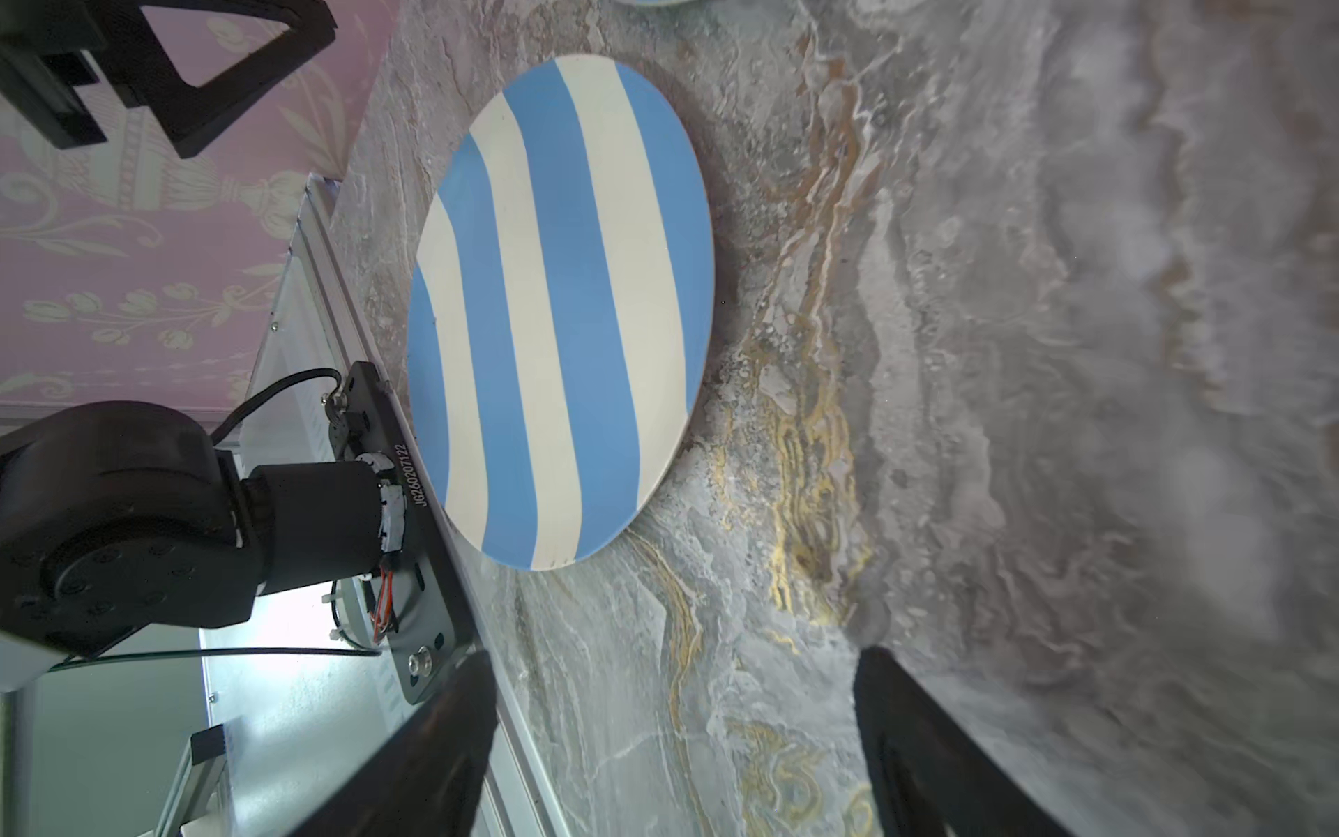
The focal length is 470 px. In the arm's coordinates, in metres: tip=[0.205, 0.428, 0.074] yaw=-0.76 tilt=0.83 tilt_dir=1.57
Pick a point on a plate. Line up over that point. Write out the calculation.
Plate: pixel (565, 271)
Where the gripper would land: (785, 603)
Gap right in the picture ≈ -0.090 m
Gap up in the picture ≈ 0.114 m
Picture right, in the arm's axes = (cos(yaw), sin(yaw)) = (cos(-0.76), sin(-0.76)) = (0.725, -0.689)
Picture up, in the arm's axes = (-sin(yaw), cos(yaw)) = (0.689, 0.725)
Move = gap right · picture right + gap up · picture up = -0.090 · (0.725, -0.689) + 0.114 · (0.689, 0.725) = (0.013, 0.145) m
Goal = tip + move = (0.205, 0.428) + (0.013, 0.145) = (0.218, 0.573) m
Length of the move = √(0.013² + 0.145²) = 0.146 m
Lined up already (within 0.02 m)? 0.146 ≥ 0.02, so no
